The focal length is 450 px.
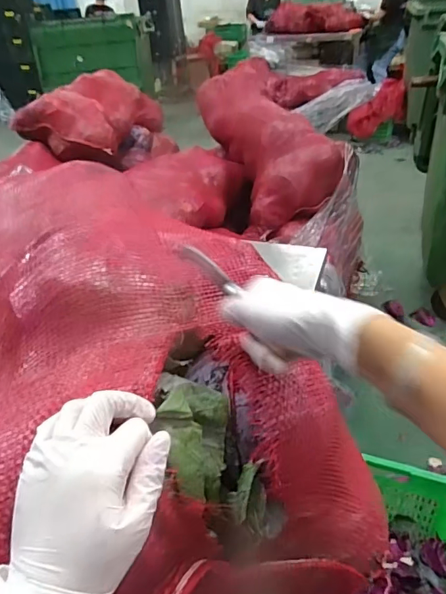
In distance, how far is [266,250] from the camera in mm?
1142

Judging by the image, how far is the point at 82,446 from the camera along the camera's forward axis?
0.878 feet

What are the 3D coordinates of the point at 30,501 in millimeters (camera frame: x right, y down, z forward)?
(-111, 119, 261)

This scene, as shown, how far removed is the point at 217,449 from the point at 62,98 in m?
1.730

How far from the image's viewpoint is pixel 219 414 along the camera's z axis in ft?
1.242

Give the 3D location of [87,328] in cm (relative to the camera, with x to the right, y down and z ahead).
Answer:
(-11.8, 2.8, 39.1)

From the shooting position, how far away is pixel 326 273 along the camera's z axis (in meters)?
1.304

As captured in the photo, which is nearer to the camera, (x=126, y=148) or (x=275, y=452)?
(x=275, y=452)

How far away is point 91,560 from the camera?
241mm

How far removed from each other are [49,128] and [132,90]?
1.549 feet

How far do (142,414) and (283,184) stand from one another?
1362 millimetres

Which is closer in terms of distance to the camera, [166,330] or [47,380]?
[47,380]

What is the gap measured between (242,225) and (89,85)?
34.67 inches

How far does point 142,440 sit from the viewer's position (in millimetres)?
285

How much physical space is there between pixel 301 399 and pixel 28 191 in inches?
19.58

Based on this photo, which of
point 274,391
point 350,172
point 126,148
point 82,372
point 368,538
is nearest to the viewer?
point 82,372

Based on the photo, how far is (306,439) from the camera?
399 millimetres

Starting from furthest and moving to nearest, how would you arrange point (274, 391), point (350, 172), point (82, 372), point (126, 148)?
point (126, 148) → point (350, 172) → point (274, 391) → point (82, 372)

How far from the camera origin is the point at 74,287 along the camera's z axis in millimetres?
400

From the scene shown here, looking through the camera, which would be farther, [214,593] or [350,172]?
[350,172]

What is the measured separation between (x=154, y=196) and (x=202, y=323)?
1055 millimetres

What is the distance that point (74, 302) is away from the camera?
15.58 inches

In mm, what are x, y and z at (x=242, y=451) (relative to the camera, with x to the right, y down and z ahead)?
(17, 134, 392)
